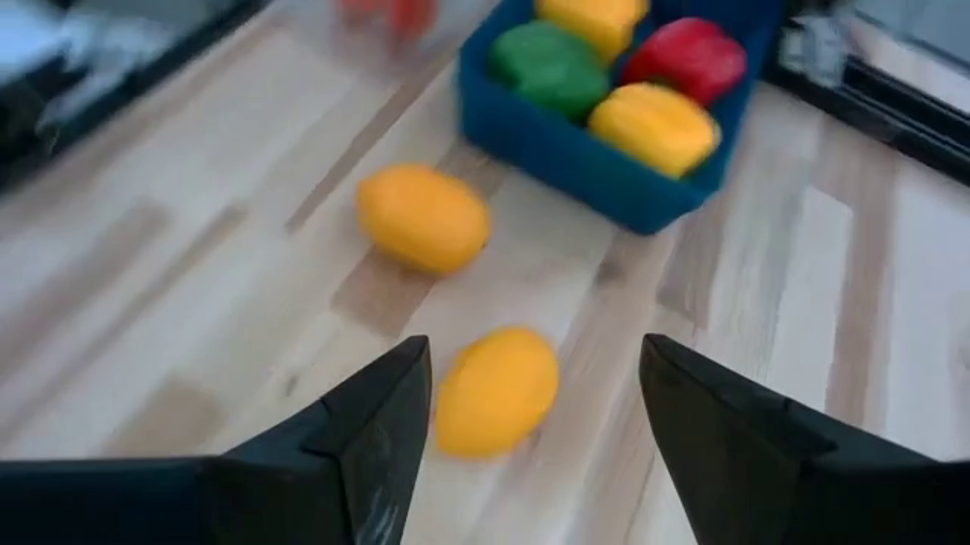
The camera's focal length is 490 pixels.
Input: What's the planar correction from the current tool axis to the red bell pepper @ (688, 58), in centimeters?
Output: Move the gripper 13.1 centimeters right and 7.9 centimeters up.
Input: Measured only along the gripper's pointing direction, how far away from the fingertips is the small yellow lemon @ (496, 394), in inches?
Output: Looks like 4.1 inches.
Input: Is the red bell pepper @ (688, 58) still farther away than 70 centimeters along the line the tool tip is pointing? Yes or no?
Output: No.
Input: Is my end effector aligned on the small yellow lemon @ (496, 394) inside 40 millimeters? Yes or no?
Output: No.
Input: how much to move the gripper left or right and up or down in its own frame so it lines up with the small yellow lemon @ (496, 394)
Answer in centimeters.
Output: Shift 0.9 centimeters left and 8.0 centimeters down.
